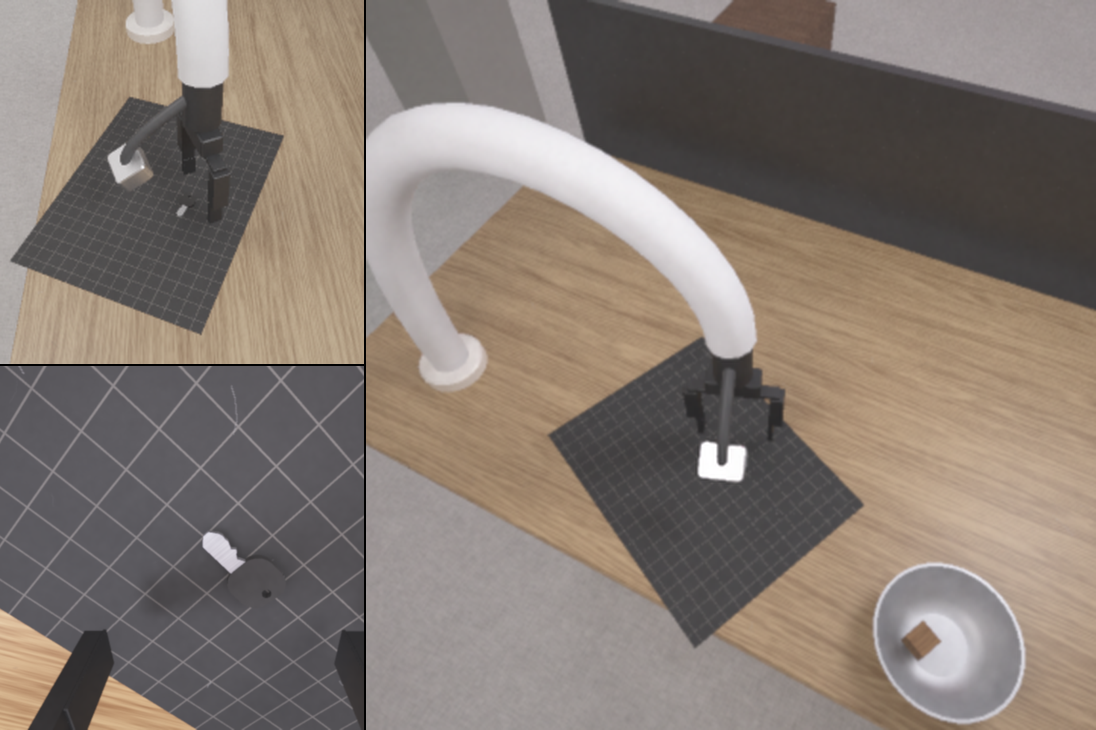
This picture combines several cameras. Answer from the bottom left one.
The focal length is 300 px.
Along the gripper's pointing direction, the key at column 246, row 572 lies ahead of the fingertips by 19 millimeters.
